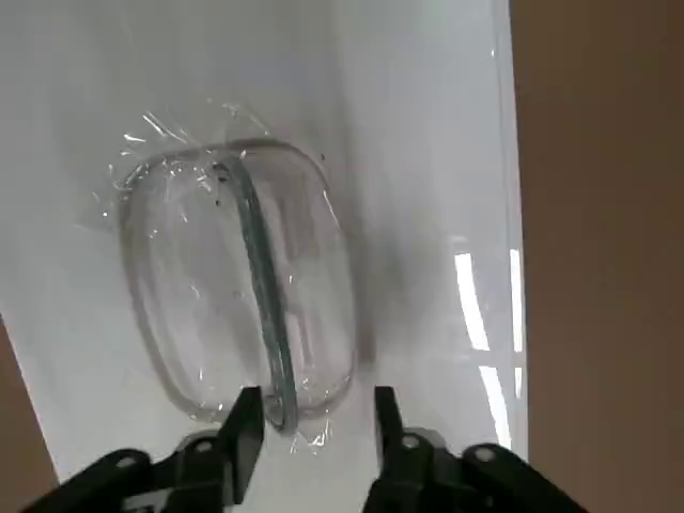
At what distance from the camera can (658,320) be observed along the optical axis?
167 mm

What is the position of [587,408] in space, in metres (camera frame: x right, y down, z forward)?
(0.105, 0.065, 0.178)

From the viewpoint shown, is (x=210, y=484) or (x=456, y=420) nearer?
(x=210, y=484)

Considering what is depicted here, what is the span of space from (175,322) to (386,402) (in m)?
0.10

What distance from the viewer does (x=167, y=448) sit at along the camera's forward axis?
198 millimetres

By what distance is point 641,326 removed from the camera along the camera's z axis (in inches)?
6.63

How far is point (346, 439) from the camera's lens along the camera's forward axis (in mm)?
188

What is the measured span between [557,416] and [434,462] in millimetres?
109

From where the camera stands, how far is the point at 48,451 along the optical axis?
0.675 feet

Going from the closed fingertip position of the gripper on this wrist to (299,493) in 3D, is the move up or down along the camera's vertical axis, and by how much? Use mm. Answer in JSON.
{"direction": "down", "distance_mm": 58}

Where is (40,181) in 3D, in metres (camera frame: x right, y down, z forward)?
(-0.128, -0.032, 0.173)

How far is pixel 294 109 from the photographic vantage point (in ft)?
0.52

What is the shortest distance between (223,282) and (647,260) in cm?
17.2

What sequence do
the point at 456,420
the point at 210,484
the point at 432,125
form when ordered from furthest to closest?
the point at 456,420 > the point at 432,125 > the point at 210,484

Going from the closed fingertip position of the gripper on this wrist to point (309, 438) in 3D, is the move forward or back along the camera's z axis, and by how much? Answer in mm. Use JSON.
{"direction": "forward", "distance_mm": 34}

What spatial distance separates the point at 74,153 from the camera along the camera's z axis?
0.17 metres

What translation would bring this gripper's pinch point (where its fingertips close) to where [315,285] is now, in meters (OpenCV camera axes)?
(-0.003, -0.043, 0.017)

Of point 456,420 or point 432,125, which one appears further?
point 456,420

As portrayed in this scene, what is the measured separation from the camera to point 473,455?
0.325ft

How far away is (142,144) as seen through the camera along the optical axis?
0.543 feet

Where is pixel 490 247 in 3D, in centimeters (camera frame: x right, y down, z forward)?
(5.8, -0.4, 16.3)

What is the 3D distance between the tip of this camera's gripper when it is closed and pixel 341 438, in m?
0.04

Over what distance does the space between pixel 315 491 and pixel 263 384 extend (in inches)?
2.38

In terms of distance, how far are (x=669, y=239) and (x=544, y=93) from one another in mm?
76

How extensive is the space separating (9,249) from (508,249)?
213mm

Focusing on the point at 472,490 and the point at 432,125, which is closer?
the point at 472,490

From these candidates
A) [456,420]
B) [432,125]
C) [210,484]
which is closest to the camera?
[210,484]
